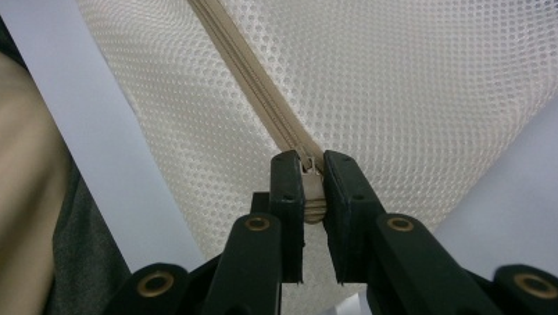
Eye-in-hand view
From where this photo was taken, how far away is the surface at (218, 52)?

I'd estimate 14.2cm.

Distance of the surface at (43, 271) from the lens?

I'd estimate 20.6cm.

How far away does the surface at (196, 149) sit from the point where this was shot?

Close to 13.7cm.

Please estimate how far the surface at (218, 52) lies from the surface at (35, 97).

roughly 18.8cm

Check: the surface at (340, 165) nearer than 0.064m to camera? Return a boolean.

False

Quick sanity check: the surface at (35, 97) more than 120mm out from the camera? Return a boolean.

True

